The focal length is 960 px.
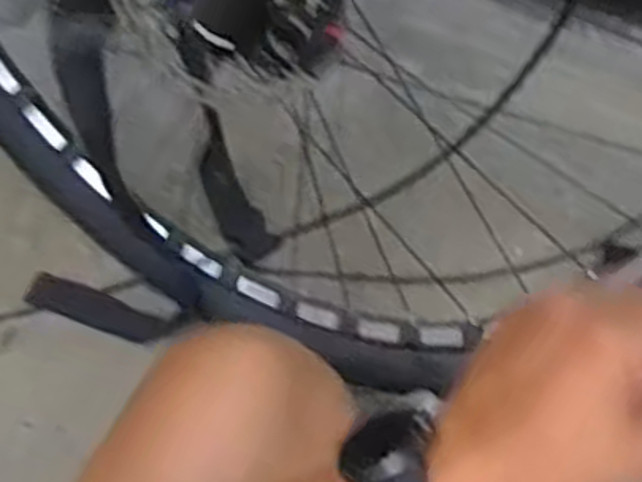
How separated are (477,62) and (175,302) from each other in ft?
1.475

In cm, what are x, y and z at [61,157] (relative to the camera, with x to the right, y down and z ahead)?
(-22.5, -7.1, 83.7)

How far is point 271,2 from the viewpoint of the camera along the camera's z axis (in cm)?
51.7

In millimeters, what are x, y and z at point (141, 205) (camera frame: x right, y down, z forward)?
(-145, -28, 780)

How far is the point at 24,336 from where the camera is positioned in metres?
0.848

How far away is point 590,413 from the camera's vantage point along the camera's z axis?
389 mm

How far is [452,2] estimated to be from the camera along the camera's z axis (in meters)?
1.173

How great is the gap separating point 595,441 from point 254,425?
212 mm

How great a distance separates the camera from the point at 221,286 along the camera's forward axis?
2.737ft

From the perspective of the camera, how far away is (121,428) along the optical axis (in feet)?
1.890

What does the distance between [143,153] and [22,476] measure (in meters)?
0.295

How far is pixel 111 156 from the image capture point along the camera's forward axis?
743mm

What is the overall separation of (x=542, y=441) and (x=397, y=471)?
0.206 feet

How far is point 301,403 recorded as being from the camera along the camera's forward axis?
559mm

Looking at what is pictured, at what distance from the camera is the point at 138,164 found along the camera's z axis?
2.583ft

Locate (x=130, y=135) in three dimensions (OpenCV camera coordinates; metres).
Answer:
(-0.152, -0.083, 0.774)

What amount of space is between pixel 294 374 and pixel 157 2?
0.240 m

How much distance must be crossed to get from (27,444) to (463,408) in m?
0.508
